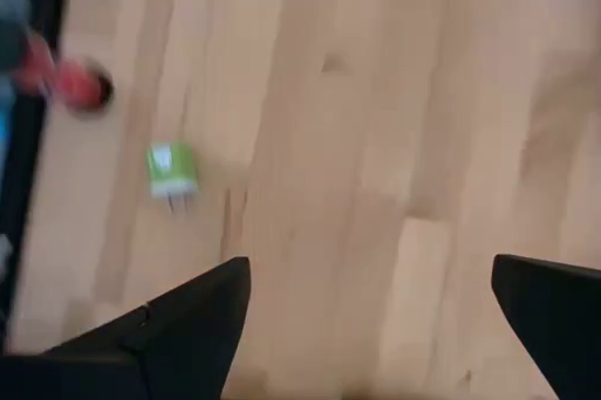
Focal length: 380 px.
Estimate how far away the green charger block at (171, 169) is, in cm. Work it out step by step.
True span ~ 4.3 cm
Edges: (169, 144), (175, 197)
Apparent span = sqrt((175 - 169)**2 + (197 - 144)**2) = 53 px
Depth = focal length * true span / apparent span = 380 * 4.3 / 53 = 30.8 cm
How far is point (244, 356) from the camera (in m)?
0.34
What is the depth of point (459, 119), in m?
0.34
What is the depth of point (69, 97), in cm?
30.7
